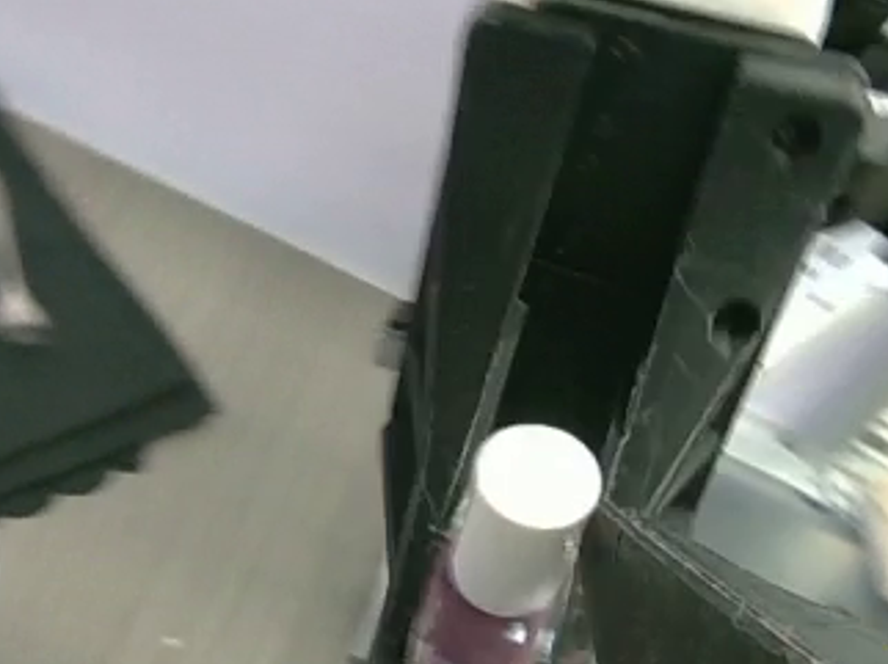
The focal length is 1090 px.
### Could you tell me the width of the white cap at pixel (x=539, y=480)?
~0.014 meters

### Please report the distance between the lens and the white cap at pixel (x=539, y=480).
~0.145 meters

### For the fork at pixel (x=17, y=315) and the purple nail polish bottle at pixel (x=478, y=648), whose distance to the camera is larger?
the fork

